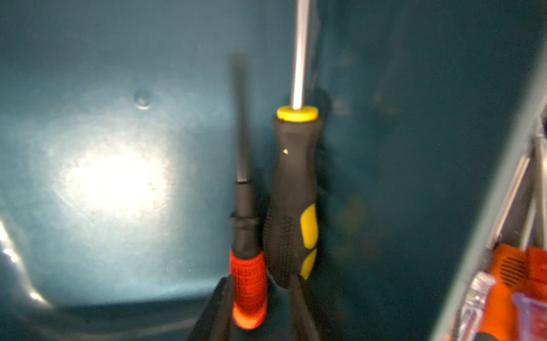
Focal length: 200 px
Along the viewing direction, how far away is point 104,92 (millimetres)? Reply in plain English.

About 87mm from the camera.

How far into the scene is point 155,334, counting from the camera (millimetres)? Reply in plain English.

Maybe 107mm.

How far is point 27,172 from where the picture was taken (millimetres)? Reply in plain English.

Point 27,172 sits about 87mm away.

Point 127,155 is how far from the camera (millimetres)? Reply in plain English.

Maybe 92mm.

